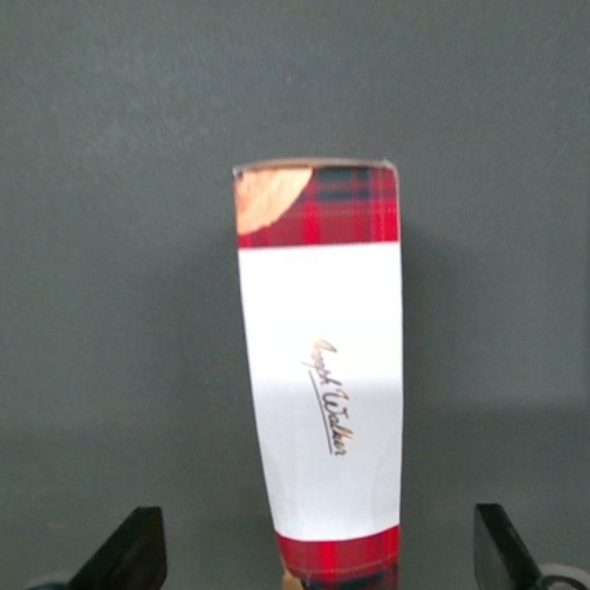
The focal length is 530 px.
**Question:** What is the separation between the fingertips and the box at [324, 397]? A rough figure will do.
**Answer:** It measures 0.05 meters.

